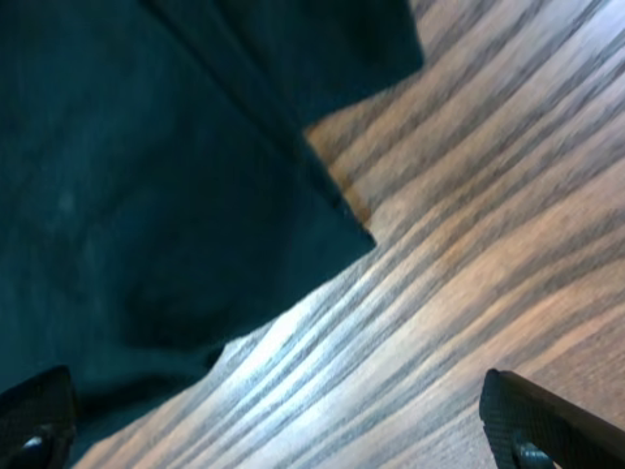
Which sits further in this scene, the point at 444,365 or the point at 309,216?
the point at 444,365

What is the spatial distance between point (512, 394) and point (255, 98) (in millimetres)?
81

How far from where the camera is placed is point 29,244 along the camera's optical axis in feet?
0.349

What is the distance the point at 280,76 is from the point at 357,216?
39 millimetres

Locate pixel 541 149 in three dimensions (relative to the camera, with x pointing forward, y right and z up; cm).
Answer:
(10.0, 5.3, 2.0)

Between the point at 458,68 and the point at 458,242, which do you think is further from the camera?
the point at 458,242

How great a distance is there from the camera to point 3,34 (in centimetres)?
8.2

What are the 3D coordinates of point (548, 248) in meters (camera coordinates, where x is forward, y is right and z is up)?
(0.113, 0.061, -0.004)

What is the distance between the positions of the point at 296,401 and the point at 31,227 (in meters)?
0.094

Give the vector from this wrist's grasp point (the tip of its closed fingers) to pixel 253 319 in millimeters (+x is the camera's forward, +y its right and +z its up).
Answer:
(26, -11, 10)

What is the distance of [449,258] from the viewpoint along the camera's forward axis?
0.373 ft

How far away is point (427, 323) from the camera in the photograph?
12.4cm

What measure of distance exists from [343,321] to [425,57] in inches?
2.83

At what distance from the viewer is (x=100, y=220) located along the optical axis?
10.4cm

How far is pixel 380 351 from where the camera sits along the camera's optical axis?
0.129 metres

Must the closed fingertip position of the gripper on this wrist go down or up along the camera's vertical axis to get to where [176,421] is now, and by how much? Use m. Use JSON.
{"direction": "down", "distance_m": 0.030}

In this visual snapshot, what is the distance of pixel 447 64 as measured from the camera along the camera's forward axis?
0.090 meters

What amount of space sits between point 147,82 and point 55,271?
5.9 centimetres

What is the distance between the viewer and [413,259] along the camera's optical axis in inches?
4.47

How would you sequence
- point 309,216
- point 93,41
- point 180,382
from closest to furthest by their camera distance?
point 93,41
point 309,216
point 180,382

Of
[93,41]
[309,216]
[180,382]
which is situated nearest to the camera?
[93,41]

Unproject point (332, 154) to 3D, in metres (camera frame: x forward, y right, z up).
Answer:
(0.099, 0.005, 0.019)

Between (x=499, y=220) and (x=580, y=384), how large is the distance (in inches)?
2.76

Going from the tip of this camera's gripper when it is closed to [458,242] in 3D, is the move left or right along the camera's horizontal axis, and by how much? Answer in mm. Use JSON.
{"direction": "right", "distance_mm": 44}

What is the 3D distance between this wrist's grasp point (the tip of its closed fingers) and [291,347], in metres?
0.033

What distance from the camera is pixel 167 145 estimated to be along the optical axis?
0.312 feet
